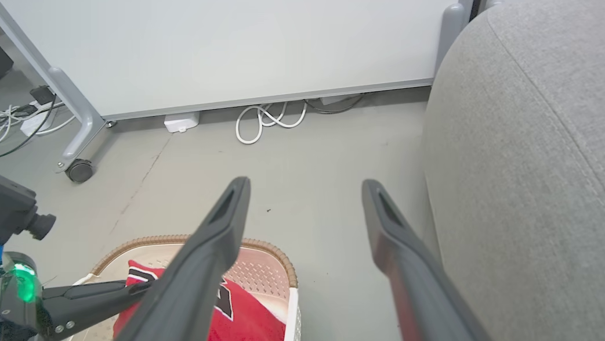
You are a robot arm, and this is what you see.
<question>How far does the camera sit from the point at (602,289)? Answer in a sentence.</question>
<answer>The distance between the lens and the point at (602,289) is 12.6 centimeters.</answer>
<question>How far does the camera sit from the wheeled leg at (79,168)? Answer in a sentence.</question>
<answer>The distance between the lens and the wheeled leg at (79,168) is 73.9 centimeters.</answer>
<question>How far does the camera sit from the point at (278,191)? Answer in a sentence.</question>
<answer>The distance between the lens and the point at (278,191) is 61.8 centimeters.</answer>
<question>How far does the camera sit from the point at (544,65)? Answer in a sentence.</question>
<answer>The distance between the lens and the point at (544,65) is 21.0 centimeters.</answer>
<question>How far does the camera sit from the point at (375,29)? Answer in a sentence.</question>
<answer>The distance between the lens and the point at (375,29) is 58.7 centimeters.</answer>
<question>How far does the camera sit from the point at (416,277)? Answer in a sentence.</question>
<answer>The distance between the lens and the point at (416,277) is 6.7 centimeters.</answer>
